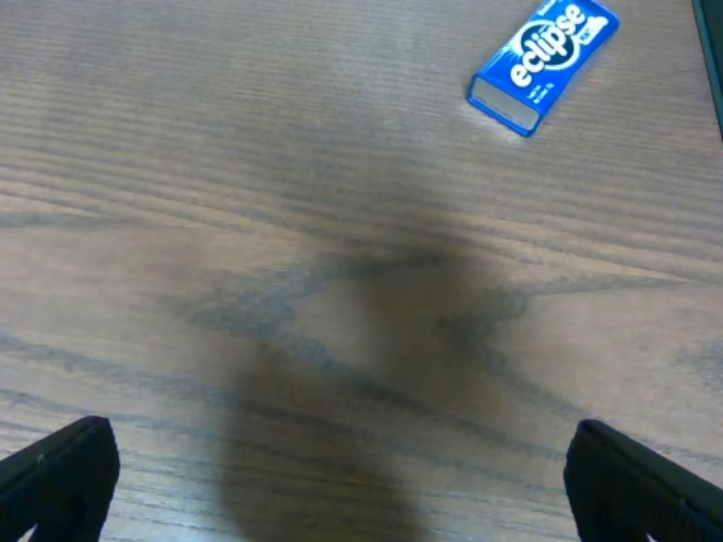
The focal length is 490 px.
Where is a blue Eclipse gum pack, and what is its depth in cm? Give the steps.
Position in the image: (517, 88)
Edges: (514, 36), (569, 80)
Size in the image = √((569 − 514)² + (80 − 36)²) = 70 px
True size ≈ 3.4 cm
Depth = focal length × true size ÷ size in the image = 490 × 3.4 ÷ 70 = 23.8 cm
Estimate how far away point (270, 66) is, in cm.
25.8
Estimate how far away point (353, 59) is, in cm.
26.0
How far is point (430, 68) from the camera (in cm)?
25.7
